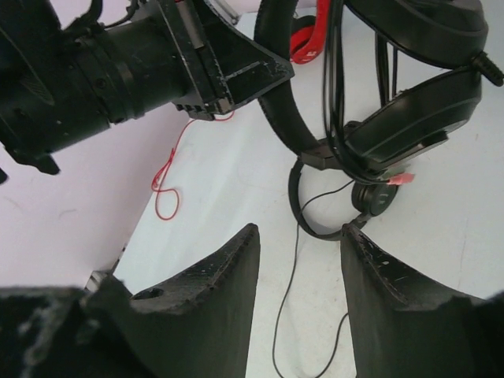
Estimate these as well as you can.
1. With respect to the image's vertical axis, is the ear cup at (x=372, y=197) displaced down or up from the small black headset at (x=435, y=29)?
down
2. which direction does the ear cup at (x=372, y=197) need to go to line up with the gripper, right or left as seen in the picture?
left
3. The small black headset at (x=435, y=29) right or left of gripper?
right
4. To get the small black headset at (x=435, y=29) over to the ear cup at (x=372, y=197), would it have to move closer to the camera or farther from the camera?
farther
